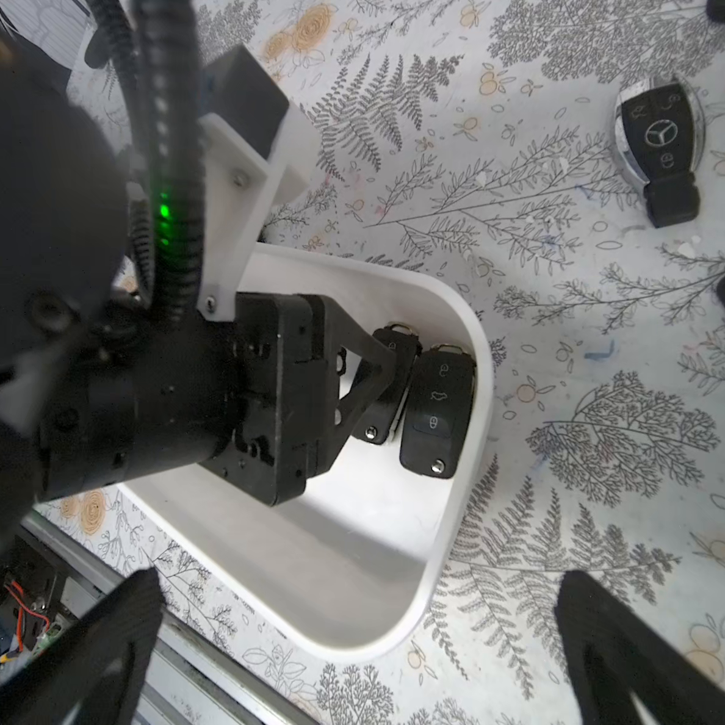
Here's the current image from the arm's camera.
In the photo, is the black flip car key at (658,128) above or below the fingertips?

above

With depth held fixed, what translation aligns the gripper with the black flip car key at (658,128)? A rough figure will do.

right 145 millimeters, then up 93 millimeters

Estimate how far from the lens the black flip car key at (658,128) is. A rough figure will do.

roughly 199 millimeters

